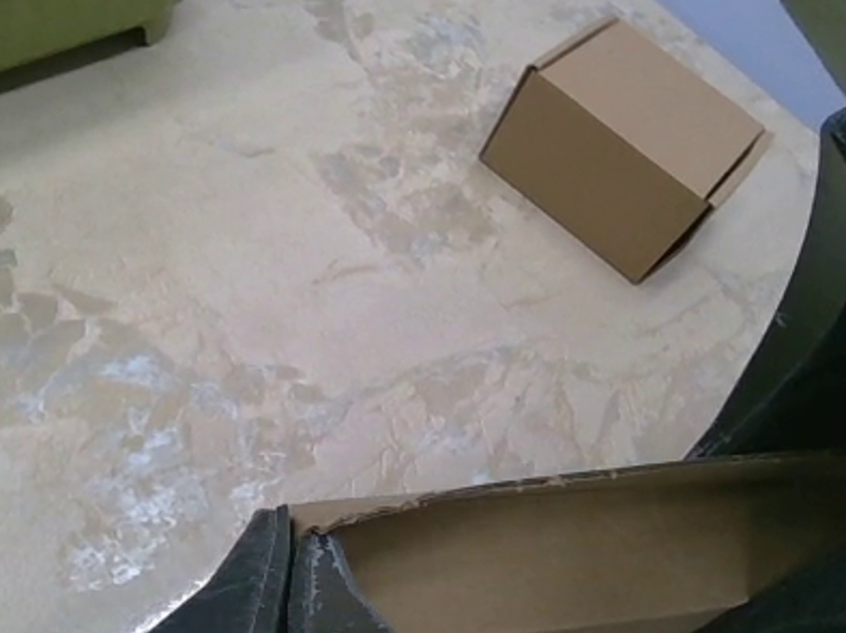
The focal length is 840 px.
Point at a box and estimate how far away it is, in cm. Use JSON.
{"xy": [550, 593], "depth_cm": 16.8}
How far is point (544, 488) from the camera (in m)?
0.172
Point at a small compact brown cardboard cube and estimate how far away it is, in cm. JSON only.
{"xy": [613, 136], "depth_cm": 40.4}
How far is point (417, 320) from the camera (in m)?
0.379
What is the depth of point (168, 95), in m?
0.408
